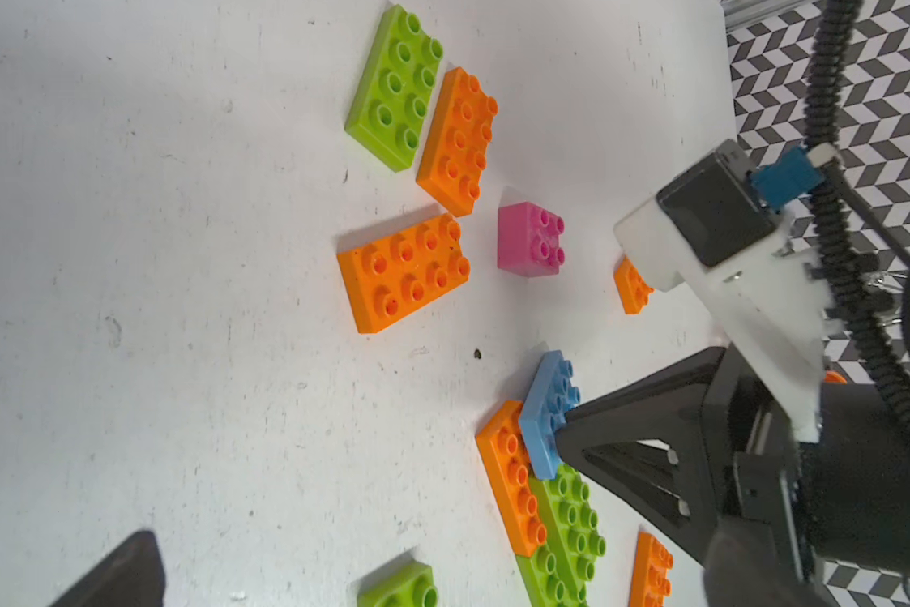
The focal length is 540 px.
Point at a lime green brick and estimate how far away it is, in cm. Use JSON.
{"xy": [385, 124], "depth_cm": 22.6}
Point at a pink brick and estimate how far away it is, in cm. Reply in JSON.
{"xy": [531, 255], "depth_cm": 28.3}
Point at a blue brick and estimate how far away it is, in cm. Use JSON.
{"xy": [552, 397], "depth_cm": 28.8}
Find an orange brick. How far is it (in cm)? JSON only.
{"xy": [466, 110], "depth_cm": 26.9}
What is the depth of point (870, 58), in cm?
67.6
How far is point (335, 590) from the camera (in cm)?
19.6
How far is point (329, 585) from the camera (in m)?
0.195
